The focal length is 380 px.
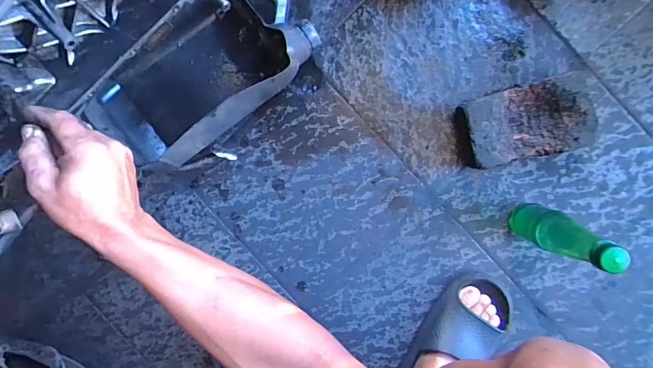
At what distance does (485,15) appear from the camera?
1.877 ft

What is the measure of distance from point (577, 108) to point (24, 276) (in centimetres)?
95.8

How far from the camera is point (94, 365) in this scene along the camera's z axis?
2.317 feet

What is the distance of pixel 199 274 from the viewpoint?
0.356m

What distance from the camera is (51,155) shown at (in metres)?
0.328

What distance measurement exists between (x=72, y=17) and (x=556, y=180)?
66.7cm

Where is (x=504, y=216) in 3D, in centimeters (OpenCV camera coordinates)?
(28.1, 5.1, 59.7)

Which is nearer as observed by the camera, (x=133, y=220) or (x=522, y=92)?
(x=133, y=220)

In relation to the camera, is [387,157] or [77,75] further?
[387,157]

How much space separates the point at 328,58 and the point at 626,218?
53.0cm

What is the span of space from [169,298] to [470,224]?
458 mm

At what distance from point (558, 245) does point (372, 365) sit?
0.363m

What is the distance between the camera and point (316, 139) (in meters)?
0.620

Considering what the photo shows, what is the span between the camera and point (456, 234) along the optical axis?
61.2cm

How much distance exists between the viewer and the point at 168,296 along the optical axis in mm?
346

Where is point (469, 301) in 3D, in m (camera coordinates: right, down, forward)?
(0.224, 0.185, 0.594)

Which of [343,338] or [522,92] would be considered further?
[343,338]

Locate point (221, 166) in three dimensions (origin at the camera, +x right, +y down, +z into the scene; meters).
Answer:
(-0.178, -0.029, 0.642)

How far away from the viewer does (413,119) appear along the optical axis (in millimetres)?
597

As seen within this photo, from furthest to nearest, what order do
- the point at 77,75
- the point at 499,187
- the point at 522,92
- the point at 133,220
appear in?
the point at 499,187 → the point at 522,92 → the point at 77,75 → the point at 133,220

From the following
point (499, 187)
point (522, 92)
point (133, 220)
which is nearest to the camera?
point (133, 220)

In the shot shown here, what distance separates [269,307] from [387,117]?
36.1 cm

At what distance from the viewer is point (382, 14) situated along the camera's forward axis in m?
0.588
